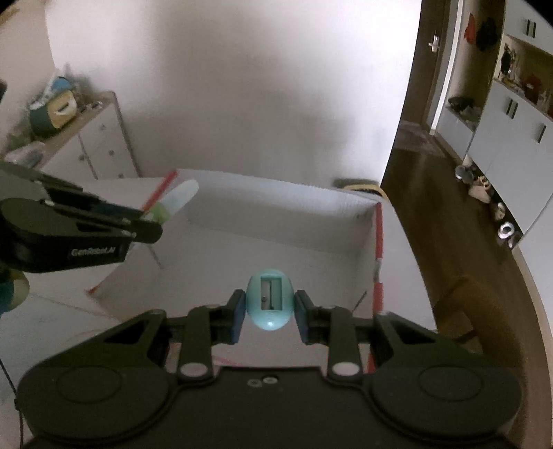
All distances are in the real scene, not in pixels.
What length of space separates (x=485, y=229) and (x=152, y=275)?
2.00 metres

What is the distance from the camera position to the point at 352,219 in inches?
12.20

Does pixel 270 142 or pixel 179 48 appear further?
pixel 270 142

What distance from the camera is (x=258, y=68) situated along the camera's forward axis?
32.46 inches

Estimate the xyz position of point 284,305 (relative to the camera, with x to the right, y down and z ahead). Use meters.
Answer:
(0.007, 0.038, 0.135)

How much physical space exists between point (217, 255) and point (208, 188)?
0.09 metres

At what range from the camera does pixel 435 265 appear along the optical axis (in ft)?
3.94

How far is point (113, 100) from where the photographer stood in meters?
0.86

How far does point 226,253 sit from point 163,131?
3.104 ft

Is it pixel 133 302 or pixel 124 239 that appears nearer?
pixel 124 239

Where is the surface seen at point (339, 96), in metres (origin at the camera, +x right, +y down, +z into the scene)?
(0.266, -0.551, 0.890)

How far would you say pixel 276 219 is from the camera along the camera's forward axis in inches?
13.67

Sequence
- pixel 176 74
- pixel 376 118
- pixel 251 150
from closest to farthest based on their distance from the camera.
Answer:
pixel 176 74 < pixel 376 118 < pixel 251 150

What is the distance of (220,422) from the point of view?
1.69 inches

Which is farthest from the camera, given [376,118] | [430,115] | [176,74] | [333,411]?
[430,115]

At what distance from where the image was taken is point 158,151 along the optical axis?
1.12 metres

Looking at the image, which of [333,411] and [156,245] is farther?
[156,245]

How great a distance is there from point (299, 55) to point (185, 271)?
0.86m

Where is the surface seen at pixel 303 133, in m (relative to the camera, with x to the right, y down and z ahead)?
(0.137, -0.437, 1.037)

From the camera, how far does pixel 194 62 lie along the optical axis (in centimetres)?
79.6

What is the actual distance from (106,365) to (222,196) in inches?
11.70

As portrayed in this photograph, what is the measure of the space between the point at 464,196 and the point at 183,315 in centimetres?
212.7

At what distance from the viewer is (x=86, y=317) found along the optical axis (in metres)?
0.28
